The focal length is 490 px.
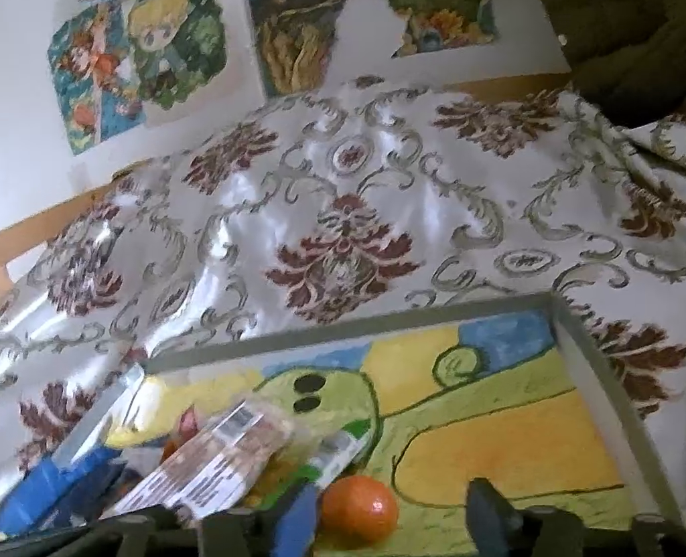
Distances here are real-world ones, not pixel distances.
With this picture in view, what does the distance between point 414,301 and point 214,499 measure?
0.284 meters

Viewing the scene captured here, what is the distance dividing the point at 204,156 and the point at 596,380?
2.205 feet

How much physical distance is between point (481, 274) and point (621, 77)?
0.459 m

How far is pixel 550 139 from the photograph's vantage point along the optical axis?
1.985 feet

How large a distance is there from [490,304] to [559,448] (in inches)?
5.62

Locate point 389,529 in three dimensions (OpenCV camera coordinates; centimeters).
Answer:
(2.0, 11.1, 20.0)

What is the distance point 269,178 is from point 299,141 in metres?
0.079

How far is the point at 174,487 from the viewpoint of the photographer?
0.685 feet

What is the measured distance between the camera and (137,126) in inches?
45.18

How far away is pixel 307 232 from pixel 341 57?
64.6cm

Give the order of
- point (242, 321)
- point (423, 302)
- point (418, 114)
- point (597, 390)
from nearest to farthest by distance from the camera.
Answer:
point (597, 390), point (423, 302), point (242, 321), point (418, 114)

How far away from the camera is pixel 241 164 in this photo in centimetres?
69.2

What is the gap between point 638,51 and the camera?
590mm

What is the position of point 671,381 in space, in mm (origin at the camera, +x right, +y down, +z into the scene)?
(186, 52, 233)

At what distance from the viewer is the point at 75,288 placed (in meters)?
0.581

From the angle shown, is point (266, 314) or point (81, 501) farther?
point (266, 314)

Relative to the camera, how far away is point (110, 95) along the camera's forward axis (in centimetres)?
112.5

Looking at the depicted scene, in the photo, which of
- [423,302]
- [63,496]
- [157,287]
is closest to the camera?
[63,496]

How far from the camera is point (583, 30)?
26.77 inches

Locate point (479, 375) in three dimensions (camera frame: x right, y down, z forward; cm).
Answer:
(9.1, 6.4, 31.8)

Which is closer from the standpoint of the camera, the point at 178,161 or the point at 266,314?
the point at 266,314

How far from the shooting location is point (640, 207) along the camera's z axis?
1.540 feet

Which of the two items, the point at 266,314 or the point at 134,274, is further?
the point at 134,274
